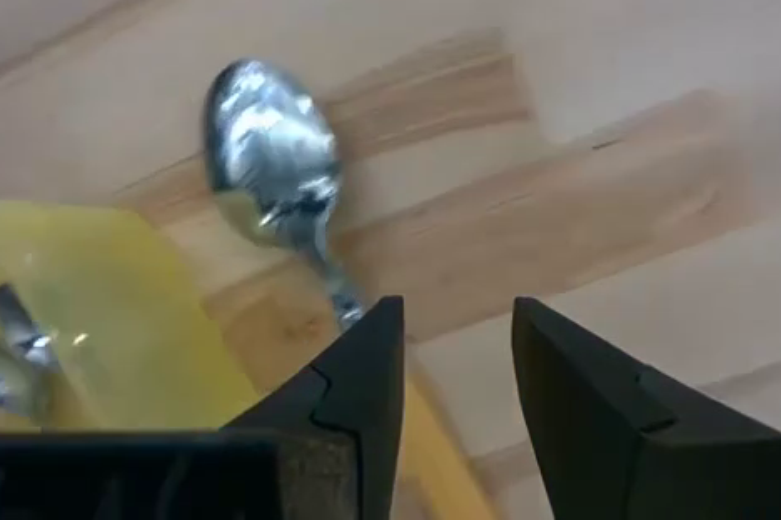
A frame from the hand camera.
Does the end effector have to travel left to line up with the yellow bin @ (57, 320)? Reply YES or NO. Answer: YES.
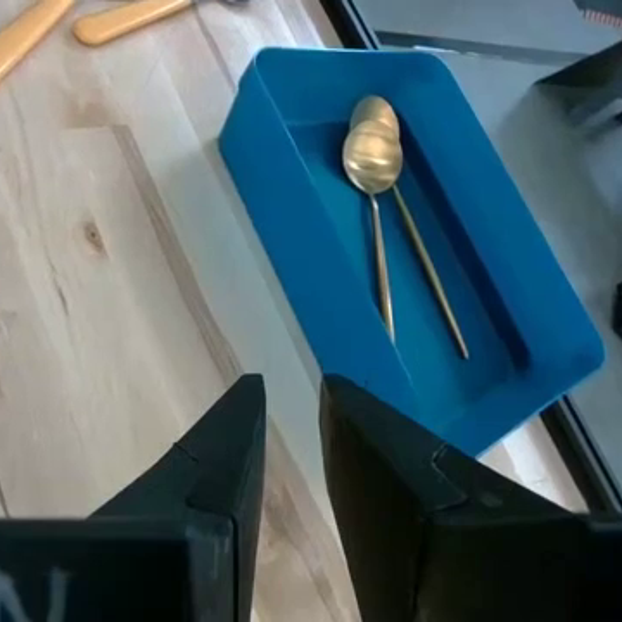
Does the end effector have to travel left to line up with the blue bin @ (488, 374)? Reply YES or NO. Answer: NO.
